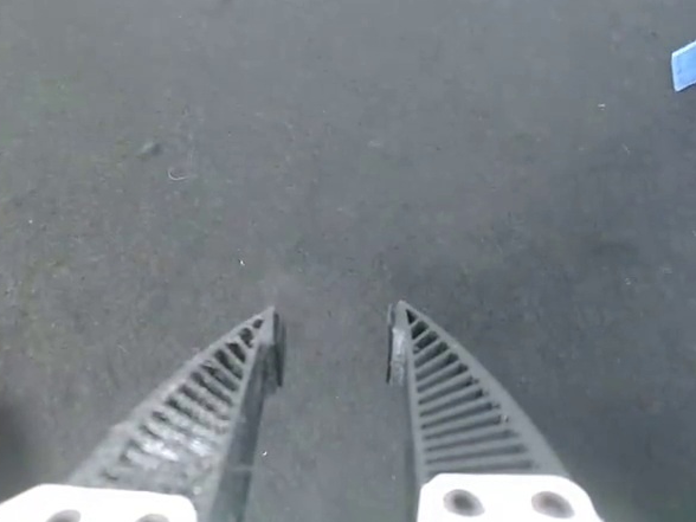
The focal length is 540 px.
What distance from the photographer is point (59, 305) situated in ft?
0.757

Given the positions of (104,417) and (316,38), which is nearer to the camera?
(104,417)

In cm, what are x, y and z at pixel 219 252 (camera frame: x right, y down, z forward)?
(-5.6, -0.4, 23.2)

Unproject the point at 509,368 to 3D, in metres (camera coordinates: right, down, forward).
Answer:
(0.058, 0.038, 0.193)

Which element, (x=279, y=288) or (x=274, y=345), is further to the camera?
(x=279, y=288)

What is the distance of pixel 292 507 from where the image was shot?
184 mm

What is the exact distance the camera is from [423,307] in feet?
0.682

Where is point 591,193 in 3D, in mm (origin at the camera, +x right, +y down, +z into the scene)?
(98, -27, 219)

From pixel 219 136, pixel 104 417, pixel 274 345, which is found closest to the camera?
pixel 274 345

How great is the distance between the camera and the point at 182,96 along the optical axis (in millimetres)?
279

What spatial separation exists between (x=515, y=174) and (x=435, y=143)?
0.038 m

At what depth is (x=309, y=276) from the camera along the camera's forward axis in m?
0.221

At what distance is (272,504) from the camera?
185mm

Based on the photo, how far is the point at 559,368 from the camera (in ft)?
0.626

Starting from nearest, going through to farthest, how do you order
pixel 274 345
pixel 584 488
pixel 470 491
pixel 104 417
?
pixel 470 491 < pixel 274 345 < pixel 584 488 < pixel 104 417

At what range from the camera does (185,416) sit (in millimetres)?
97

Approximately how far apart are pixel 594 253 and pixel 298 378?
12.2 cm

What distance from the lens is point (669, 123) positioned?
0.227 metres

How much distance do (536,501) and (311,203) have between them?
174 millimetres

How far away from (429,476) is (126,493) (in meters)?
0.046

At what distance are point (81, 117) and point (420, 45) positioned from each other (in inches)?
7.14

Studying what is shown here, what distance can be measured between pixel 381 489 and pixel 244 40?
23.5 centimetres
